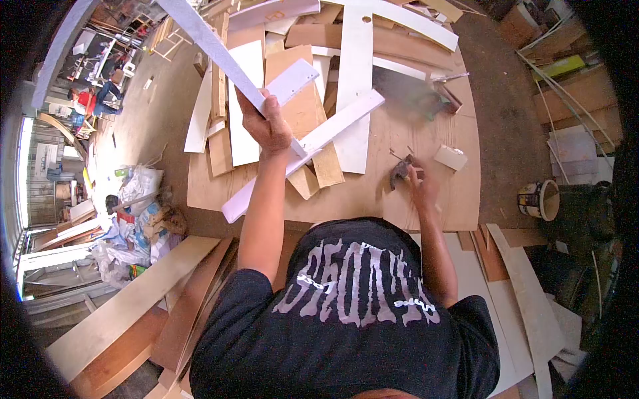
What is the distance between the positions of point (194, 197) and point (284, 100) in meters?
0.57

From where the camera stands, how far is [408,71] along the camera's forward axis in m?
0.59

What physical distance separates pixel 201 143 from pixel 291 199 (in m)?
0.46

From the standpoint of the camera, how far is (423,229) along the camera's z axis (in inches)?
18.25

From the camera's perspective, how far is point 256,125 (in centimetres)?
30.7

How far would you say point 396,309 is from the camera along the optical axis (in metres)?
0.25

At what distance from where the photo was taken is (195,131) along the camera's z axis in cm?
75.1

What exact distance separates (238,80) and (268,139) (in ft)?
0.43

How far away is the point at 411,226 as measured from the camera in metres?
0.64

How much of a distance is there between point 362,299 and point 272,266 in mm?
189

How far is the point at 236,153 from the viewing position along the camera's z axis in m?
0.69

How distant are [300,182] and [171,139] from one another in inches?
78.33

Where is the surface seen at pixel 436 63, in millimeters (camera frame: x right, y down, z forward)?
(454, -492, 564)

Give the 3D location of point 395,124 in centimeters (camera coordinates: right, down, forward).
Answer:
(27.2, -23.5, 64.6)

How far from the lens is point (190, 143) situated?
30.33 inches

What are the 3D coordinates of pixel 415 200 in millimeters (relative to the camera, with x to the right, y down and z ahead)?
(257, 22, 495)

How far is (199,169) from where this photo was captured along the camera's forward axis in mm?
799

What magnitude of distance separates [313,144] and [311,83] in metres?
0.24
